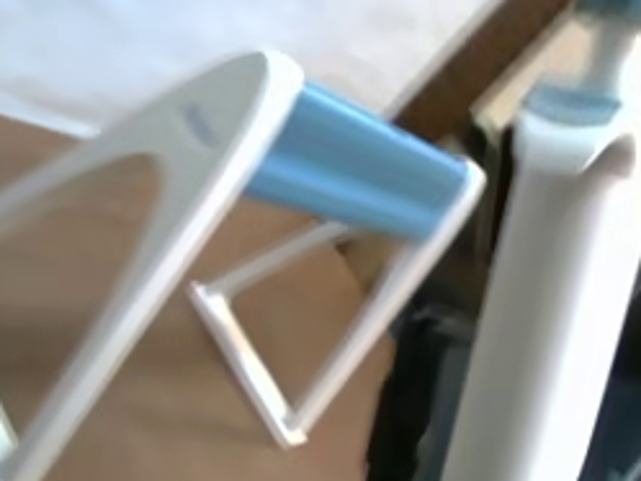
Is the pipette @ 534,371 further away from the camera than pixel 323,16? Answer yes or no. No
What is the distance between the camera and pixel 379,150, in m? 0.540 meters
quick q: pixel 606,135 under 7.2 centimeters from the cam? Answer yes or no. No
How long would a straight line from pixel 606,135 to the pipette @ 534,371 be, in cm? 3.8 centimeters
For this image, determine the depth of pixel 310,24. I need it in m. 0.898 meters
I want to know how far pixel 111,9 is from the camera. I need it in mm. 740 millimeters
